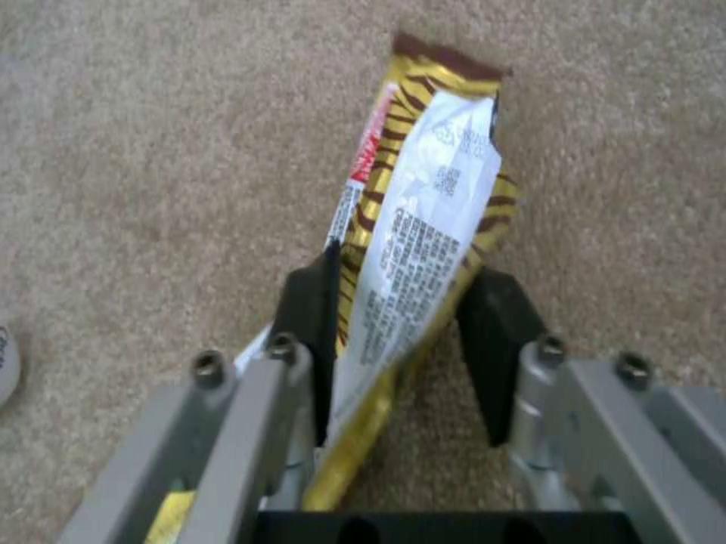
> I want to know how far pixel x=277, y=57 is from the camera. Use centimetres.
22.1 centimetres
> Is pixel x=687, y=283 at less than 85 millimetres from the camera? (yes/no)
no
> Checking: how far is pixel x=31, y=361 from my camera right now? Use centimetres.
18.0 centimetres
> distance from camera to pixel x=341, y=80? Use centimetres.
20.5 centimetres
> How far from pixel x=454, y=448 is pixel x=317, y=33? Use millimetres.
189 millimetres
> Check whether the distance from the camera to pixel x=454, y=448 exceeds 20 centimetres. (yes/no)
no
